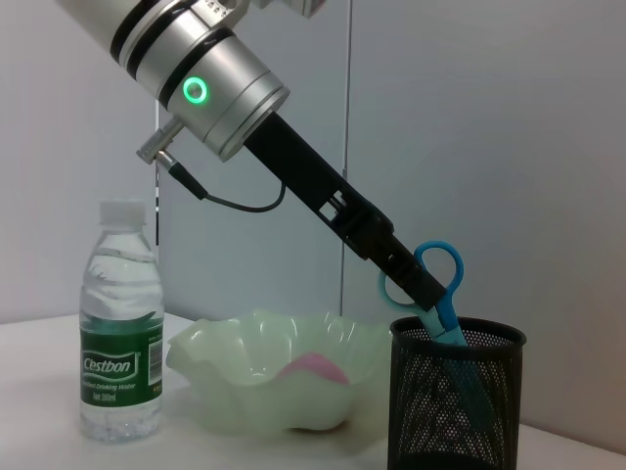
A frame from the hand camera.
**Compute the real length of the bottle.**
approximately 17.4 centimeters

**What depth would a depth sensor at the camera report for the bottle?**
approximately 43.1 centimeters

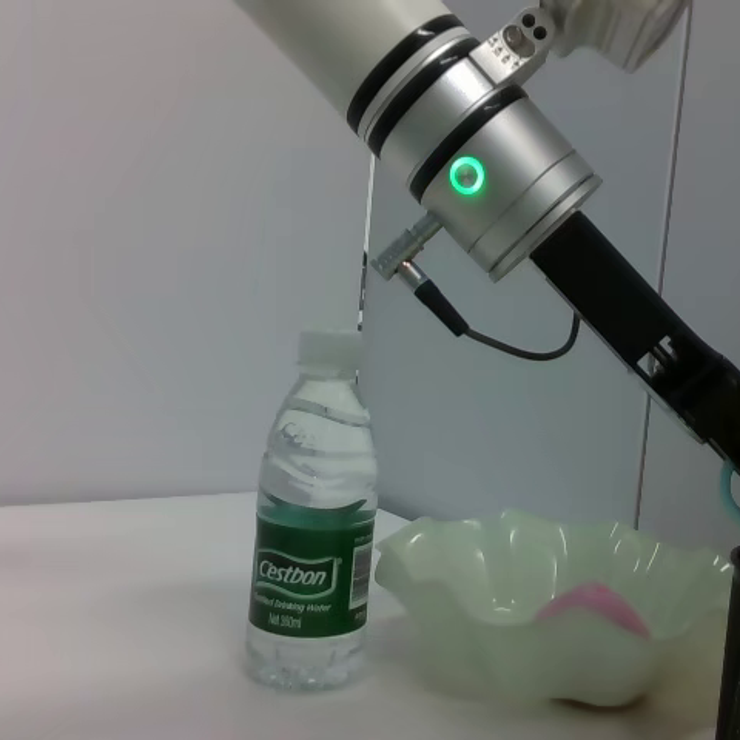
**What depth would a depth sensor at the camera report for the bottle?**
approximately 45.2 centimeters

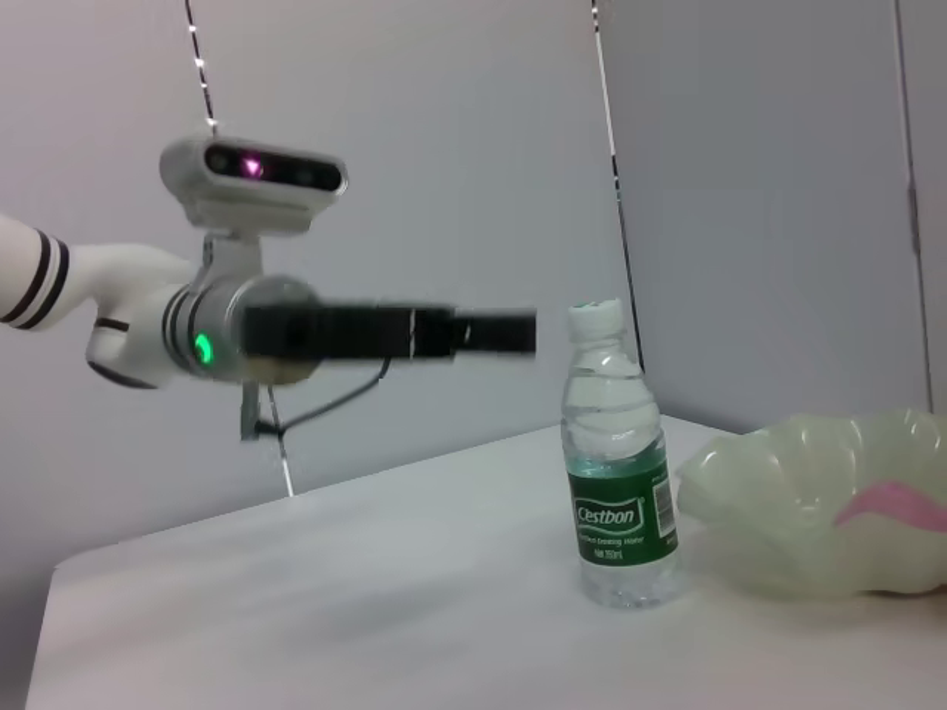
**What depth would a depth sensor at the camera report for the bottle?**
approximately 50.8 centimeters

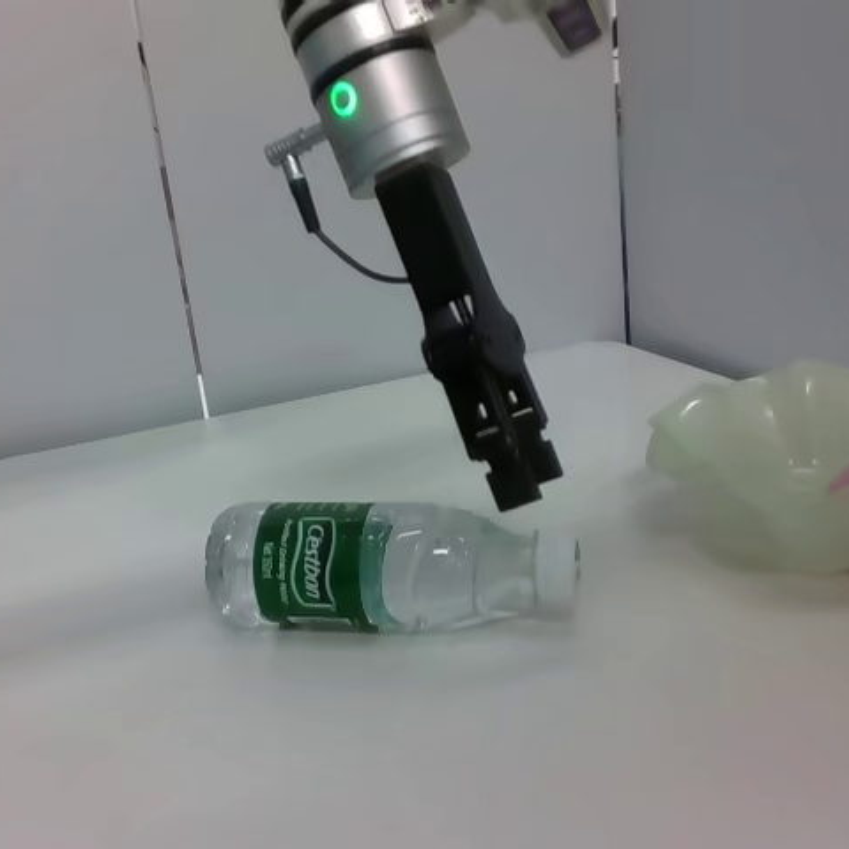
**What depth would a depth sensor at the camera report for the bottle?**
approximately 49.4 centimeters

